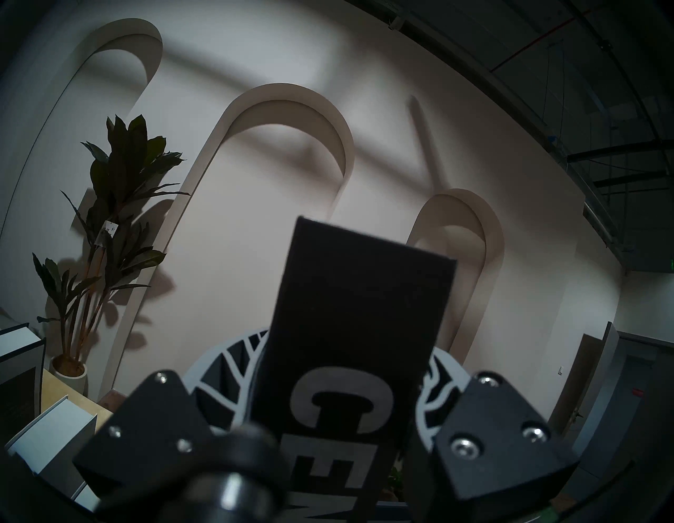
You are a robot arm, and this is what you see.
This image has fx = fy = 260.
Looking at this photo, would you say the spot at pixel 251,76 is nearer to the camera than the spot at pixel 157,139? No.
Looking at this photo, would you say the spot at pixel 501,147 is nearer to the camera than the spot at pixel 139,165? No.
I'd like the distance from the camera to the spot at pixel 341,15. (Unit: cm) 145 cm.
